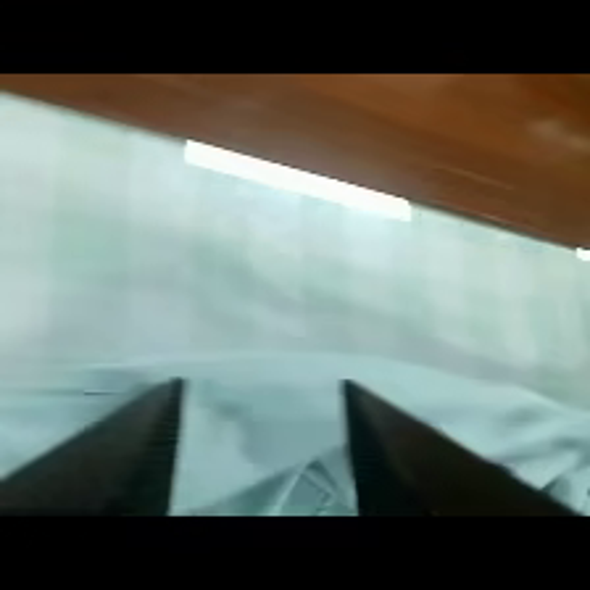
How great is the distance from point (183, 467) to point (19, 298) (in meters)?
0.114

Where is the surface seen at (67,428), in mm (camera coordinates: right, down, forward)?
(-97, 57, 294)

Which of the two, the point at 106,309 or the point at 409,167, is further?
the point at 409,167

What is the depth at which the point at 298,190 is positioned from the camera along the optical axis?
41.4 cm

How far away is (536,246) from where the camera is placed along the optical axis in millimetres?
546

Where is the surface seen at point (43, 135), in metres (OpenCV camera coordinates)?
(-0.120, -0.088, 0.328)

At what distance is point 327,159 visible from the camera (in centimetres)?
43.7

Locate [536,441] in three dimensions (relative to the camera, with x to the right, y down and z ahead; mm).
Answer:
(195, 102, 473)

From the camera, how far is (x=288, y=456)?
0.352 meters

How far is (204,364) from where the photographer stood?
0.341m

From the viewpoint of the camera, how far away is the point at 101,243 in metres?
0.330

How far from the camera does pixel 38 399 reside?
291 millimetres

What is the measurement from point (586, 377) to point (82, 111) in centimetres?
44.2

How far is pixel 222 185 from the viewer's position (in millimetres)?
383

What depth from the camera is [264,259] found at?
0.384m

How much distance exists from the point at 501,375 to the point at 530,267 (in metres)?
0.114

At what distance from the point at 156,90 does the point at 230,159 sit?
0.192ft

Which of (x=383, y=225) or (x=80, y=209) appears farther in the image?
(x=383, y=225)

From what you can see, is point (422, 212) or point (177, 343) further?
point (422, 212)

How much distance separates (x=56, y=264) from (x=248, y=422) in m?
0.130

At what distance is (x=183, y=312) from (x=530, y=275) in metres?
0.324
